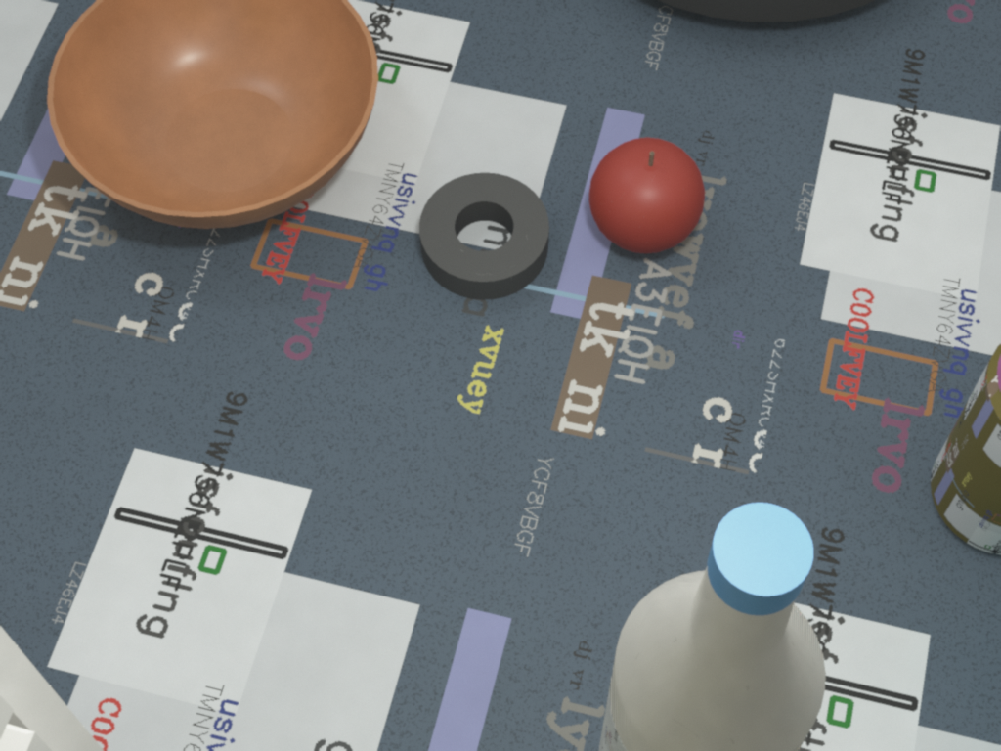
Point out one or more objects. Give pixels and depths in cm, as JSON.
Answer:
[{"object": "bottle", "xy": [722, 648], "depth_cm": 52.6}]

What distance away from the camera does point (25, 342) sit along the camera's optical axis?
86.8 cm

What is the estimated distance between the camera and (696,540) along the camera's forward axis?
0.81m

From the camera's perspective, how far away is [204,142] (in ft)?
3.03

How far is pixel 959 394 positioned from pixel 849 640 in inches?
5.97

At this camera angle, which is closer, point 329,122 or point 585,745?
point 585,745

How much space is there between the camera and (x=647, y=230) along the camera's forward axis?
33.52 inches

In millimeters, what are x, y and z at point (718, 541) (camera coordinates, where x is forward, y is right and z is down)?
(488, 66, 50)

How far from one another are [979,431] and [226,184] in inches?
16.92

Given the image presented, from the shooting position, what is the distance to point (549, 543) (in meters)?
0.81

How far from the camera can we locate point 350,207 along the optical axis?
35.70 inches

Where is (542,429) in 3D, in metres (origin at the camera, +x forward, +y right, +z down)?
(0.841, 0.022, 0.028)

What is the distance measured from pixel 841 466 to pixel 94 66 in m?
0.47

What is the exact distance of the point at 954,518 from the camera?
797 millimetres

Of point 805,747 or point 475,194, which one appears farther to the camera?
point 475,194

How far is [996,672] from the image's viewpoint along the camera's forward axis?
30.65 inches

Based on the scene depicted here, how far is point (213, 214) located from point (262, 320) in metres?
0.07

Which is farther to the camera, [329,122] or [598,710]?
[329,122]
